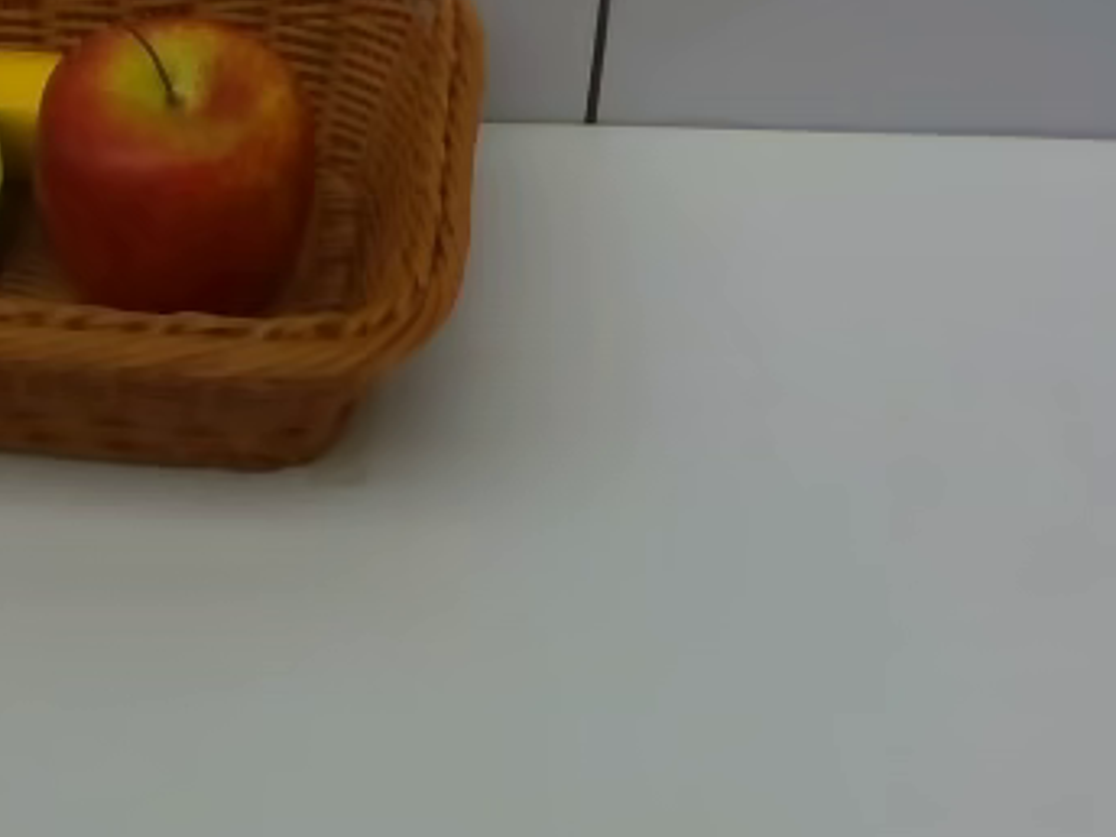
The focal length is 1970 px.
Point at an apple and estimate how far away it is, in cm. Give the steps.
Pixel: (180, 167)
Edge pixels: (40, 165), (316, 165)
Size in the image = 316 - 40 = 276 px
Actual size ≈ 7.8 cm
Depth = focal length * actual size / size in the image = 1970 * 7.8 / 276 = 55.7 cm
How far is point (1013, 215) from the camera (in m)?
0.671
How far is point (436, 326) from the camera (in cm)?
51.8
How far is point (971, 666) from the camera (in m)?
0.530
